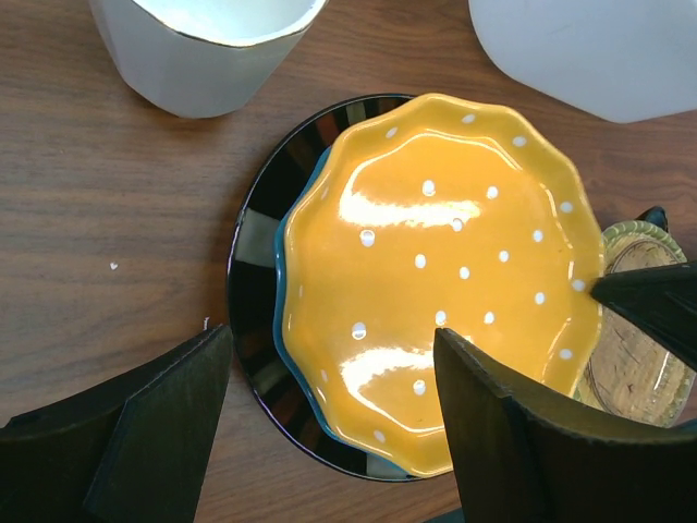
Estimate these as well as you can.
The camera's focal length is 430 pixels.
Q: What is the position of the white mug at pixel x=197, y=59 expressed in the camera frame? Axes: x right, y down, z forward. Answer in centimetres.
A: (-5.4, -7.1, 14.4)
